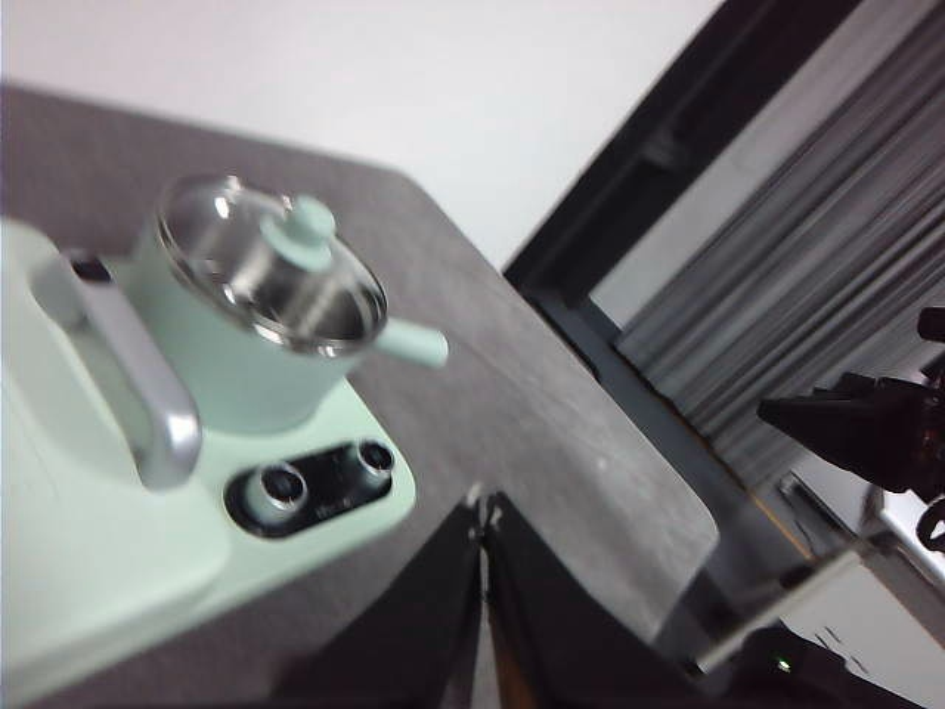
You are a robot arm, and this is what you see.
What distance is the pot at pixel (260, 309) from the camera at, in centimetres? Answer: 39.4 cm, roughly.
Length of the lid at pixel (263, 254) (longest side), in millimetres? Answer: around 155 mm
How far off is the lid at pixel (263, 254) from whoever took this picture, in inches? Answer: Approximately 16.2 in.
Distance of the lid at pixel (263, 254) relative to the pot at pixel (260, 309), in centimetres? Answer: Roughly 4.0 cm in a straight line.
